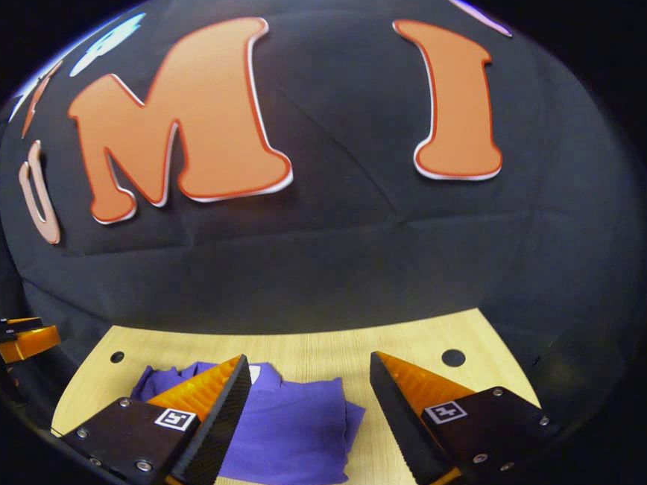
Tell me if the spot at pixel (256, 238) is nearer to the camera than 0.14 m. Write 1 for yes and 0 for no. 0
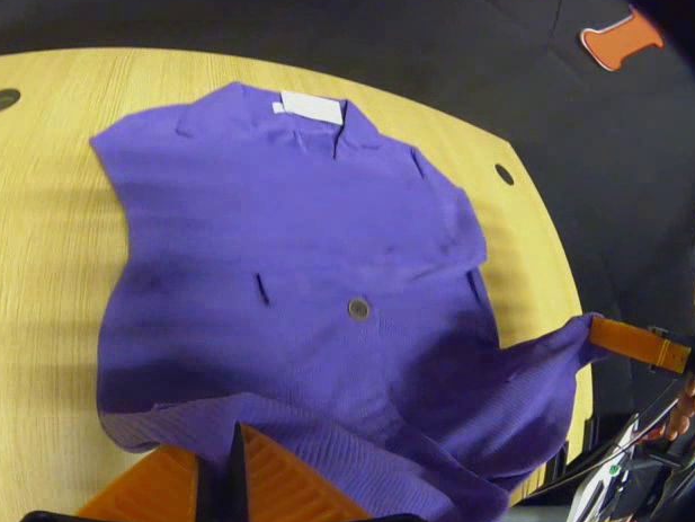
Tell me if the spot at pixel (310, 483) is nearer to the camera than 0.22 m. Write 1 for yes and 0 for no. 1
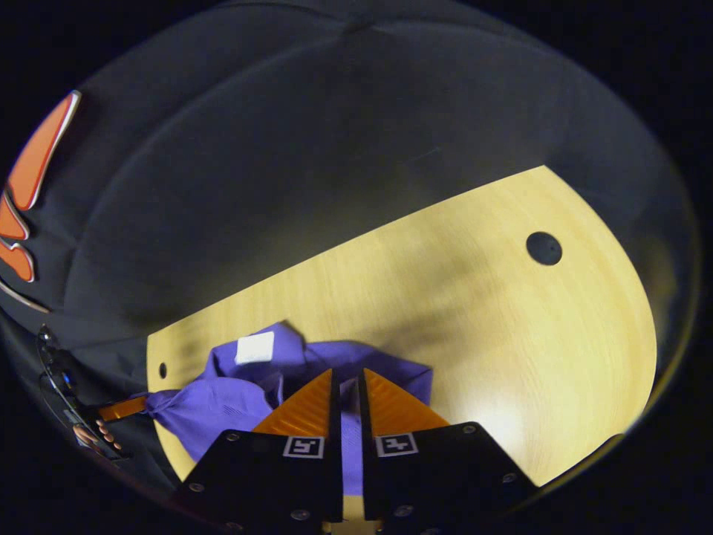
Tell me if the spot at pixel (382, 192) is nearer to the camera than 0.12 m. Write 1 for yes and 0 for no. 0
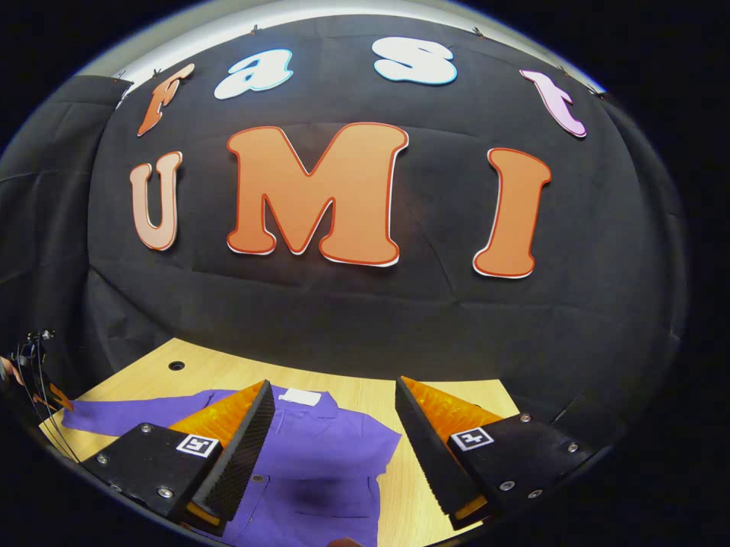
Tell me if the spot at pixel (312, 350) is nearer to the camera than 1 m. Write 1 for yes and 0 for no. 1
